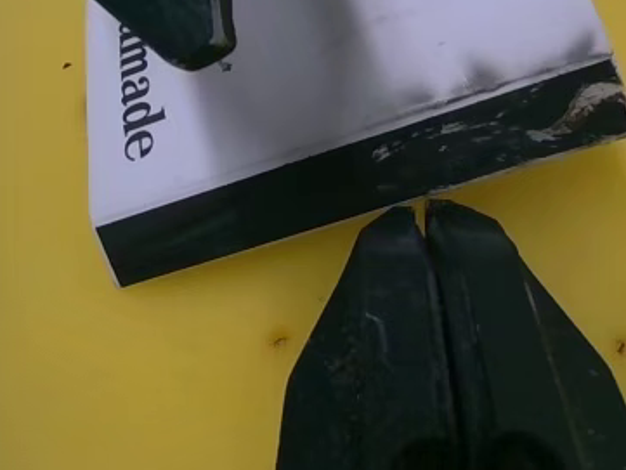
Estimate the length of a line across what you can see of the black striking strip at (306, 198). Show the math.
Real span ≈ 8.2 cm
Endpoints: (112, 263), (622, 95)
Span in the image = √((622 - 112)² + (263 - 95)²) = 537 px
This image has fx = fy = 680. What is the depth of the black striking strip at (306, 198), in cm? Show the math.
Depth = focal length × real span / span in the image = 680 × 8.2 / 537 = 10.4 cm
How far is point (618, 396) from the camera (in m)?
0.064
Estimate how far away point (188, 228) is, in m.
0.107
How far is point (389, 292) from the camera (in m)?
0.072
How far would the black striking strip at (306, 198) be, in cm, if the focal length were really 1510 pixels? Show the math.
Depth = focal length × real span / span in the image = 1510 × 8.2 / 537 = 23.1 cm
